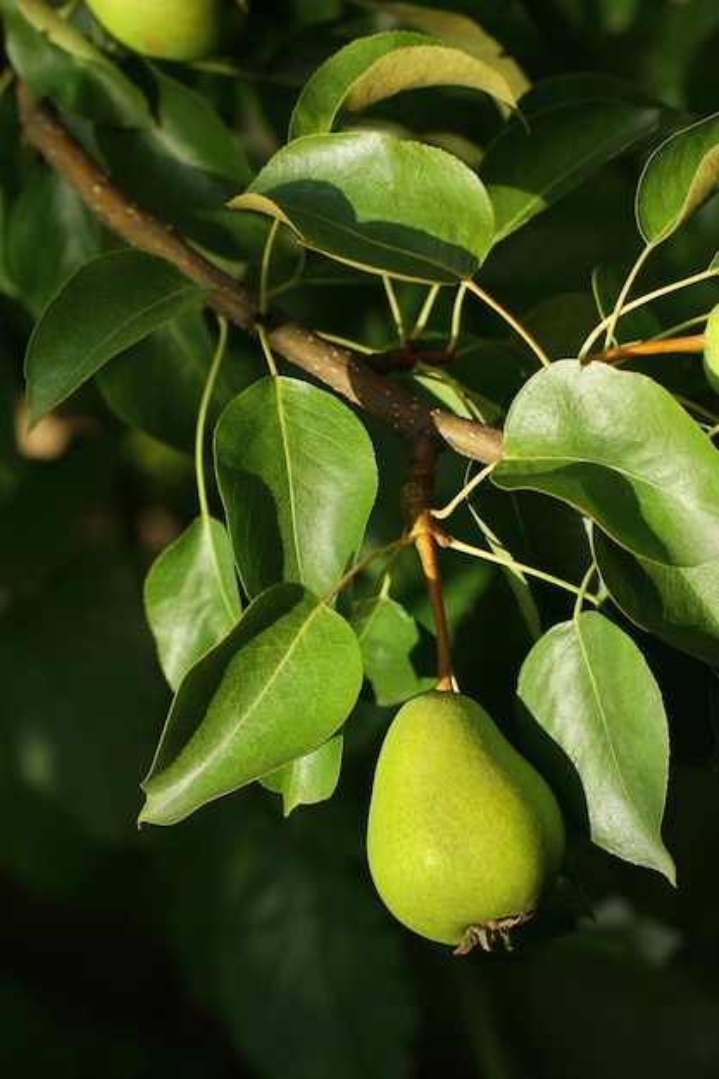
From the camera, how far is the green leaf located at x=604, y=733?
50.4 centimeters
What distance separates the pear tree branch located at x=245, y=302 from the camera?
58.7 centimeters
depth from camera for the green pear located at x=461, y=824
48.0 centimeters
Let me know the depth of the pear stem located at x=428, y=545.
51.2 centimeters
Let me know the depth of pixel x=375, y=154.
51.1 centimeters
